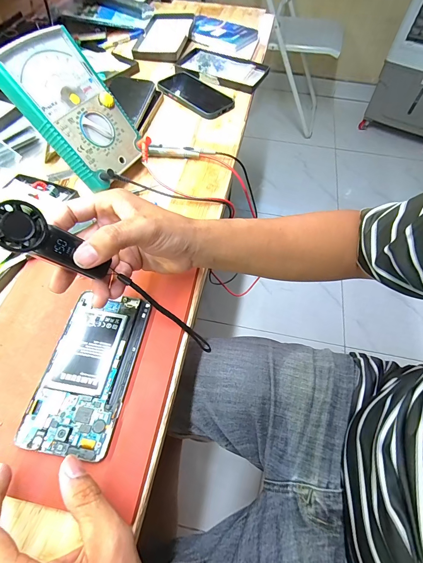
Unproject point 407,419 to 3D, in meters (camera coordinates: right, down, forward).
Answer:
(0.190, 0.134, 0.280)

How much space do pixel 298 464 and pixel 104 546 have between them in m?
0.27

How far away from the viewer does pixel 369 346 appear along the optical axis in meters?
1.09

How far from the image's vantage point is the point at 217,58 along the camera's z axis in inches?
24.10

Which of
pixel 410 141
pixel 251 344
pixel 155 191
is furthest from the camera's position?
pixel 410 141

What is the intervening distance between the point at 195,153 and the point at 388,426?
1.423ft

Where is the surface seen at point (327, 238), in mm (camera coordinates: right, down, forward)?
(133, -50, 330)

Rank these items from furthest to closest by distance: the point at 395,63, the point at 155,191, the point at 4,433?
the point at 395,63
the point at 155,191
the point at 4,433

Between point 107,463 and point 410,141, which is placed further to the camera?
point 410,141

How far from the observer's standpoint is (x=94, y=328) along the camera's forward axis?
0.931ft

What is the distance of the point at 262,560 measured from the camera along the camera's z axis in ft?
1.10

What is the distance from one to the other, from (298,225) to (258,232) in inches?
2.13

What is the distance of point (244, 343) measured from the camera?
17.52 inches

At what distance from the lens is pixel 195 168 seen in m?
0.45

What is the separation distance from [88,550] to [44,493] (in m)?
0.07

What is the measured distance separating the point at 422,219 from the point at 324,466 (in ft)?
0.97

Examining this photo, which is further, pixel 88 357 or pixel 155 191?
pixel 155 191

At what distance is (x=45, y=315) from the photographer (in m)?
0.30

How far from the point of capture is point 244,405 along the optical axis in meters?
0.39

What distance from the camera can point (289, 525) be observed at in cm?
34.0

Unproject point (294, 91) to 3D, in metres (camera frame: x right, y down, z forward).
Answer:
(0.531, -1.219, 1.843)

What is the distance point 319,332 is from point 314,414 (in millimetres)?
741

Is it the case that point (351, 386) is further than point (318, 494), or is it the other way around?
point (351, 386)
